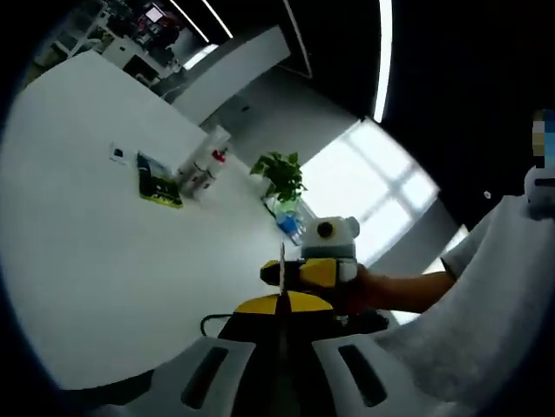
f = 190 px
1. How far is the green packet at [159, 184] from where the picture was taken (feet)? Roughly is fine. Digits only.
1
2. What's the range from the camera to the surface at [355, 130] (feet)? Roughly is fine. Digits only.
8
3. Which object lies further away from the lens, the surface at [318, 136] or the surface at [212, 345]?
surface at [318, 136]
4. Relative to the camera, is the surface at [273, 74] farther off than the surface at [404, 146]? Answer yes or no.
yes
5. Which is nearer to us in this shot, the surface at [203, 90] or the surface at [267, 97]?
surface at [203, 90]
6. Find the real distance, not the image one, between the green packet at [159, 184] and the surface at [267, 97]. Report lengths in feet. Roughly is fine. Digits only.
11
